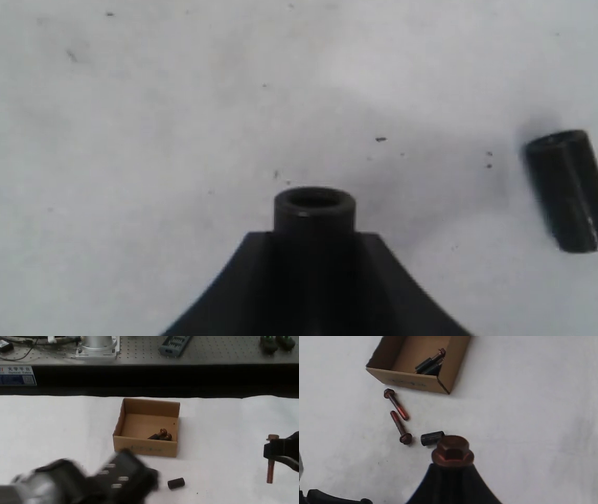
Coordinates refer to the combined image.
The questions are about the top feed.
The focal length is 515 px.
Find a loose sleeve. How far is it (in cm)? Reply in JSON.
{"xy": [572, 191], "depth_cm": 16.7}
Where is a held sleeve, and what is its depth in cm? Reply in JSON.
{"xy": [315, 217], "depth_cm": 10.5}
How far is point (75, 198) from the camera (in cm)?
14.7
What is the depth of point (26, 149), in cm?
14.4
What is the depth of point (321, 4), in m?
0.16
